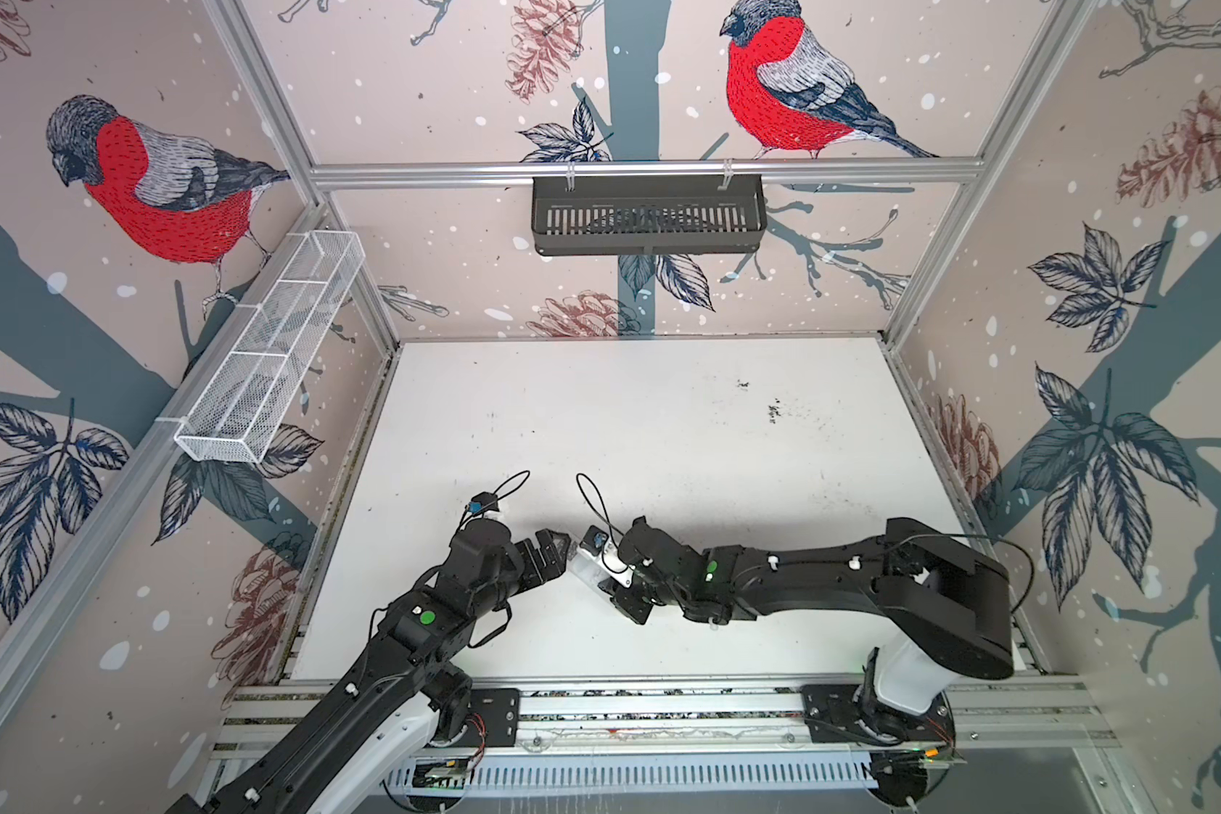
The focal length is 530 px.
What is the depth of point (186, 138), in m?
0.723
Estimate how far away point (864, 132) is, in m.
0.933
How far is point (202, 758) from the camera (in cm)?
71.7
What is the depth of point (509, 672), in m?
0.797
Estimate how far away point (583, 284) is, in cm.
120.3
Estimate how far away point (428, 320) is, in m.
1.259
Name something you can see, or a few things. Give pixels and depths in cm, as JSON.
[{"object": "horizontal aluminium frame bar", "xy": [883, 173], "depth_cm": 94.4}, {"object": "black hanging wire basket", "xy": [569, 214], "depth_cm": 97.9}, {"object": "white mesh wire tray", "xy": [235, 416], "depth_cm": 72.2}, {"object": "aluminium mounting rail", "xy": [1040, 714], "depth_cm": 75.0}]
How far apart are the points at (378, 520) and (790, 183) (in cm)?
100.0
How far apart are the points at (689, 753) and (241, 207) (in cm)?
104.8
